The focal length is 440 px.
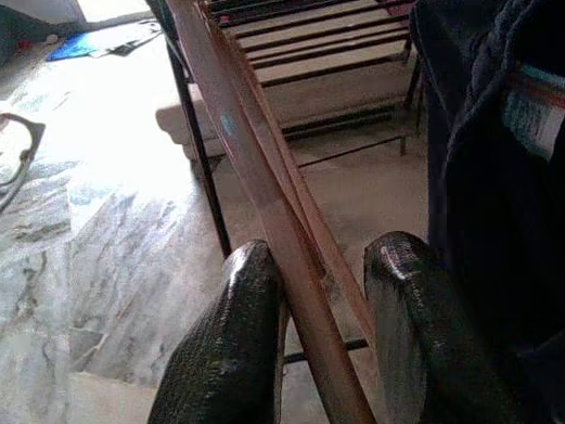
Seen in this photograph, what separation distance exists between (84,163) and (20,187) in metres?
0.207

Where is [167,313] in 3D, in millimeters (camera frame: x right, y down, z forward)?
(-249, 222, 955)

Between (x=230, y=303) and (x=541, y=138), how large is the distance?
0.739ft

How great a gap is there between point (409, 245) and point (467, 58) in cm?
21.7

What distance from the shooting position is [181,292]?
996 mm

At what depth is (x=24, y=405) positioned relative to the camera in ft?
2.797

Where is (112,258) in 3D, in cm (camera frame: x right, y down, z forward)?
(-42.8, 11.8, 111.4)

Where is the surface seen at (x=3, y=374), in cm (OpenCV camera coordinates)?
(-57.5, 33.6, 90.8)

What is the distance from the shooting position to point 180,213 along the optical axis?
1201 mm

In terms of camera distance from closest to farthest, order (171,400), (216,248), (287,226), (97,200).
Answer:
(171,400) < (287,226) < (216,248) < (97,200)

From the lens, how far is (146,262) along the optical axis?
1081 millimetres

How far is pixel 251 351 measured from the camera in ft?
0.208

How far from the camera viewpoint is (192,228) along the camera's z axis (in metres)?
1.149

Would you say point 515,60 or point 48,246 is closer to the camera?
point 515,60

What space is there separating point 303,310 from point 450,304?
2.8cm

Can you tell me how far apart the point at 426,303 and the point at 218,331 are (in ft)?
0.106

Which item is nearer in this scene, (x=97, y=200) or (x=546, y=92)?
(x=546, y=92)

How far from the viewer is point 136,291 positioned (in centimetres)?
102.0

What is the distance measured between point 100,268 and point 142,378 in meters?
0.353

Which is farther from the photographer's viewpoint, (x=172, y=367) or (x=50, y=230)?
(x=50, y=230)

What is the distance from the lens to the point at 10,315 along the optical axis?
102.6 centimetres

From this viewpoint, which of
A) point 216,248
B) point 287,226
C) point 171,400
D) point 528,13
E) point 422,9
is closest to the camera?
point 171,400

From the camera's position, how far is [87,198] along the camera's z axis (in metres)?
1.321
